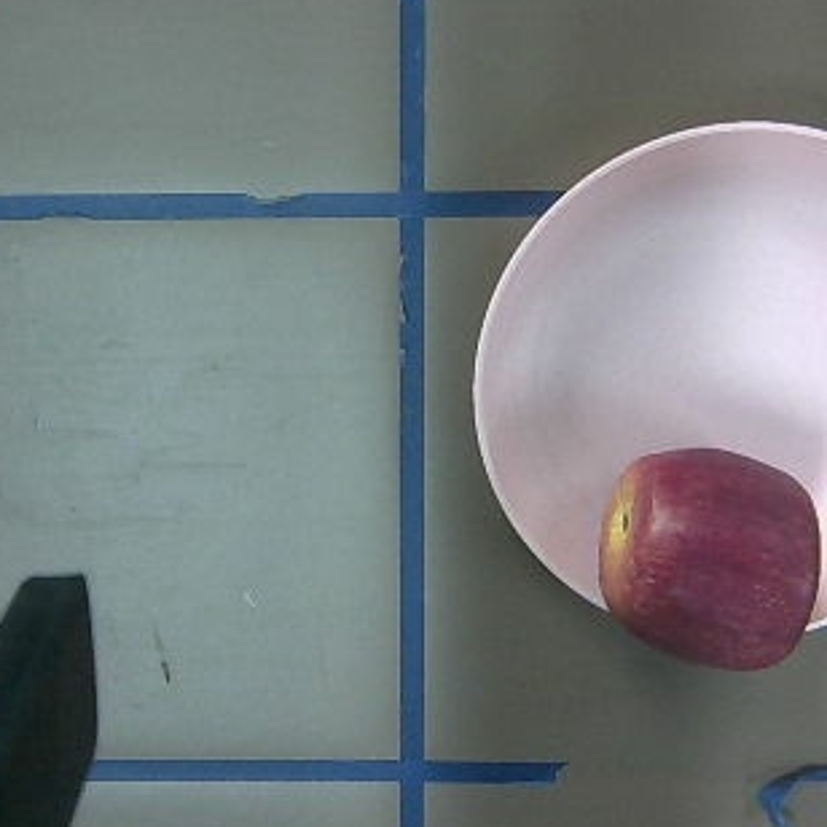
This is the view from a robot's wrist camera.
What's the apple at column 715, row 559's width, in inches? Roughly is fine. 3 inches
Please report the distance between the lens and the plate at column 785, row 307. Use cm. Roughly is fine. 48 centimeters
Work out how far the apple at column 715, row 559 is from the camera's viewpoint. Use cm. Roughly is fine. 42 centimeters
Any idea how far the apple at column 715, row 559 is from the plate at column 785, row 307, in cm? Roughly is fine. 11 centimeters
